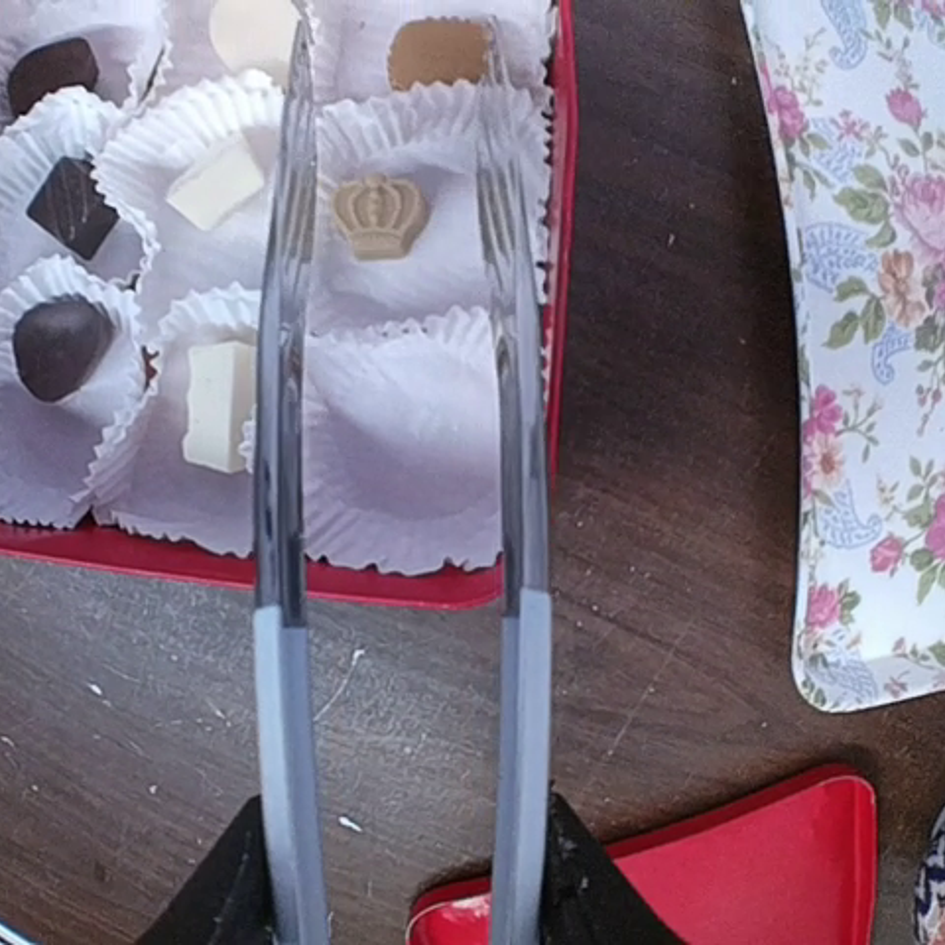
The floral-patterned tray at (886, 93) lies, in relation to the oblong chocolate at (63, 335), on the right side of it in the image.
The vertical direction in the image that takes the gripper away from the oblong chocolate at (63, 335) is down.
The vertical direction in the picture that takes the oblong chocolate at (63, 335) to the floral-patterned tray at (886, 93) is up.
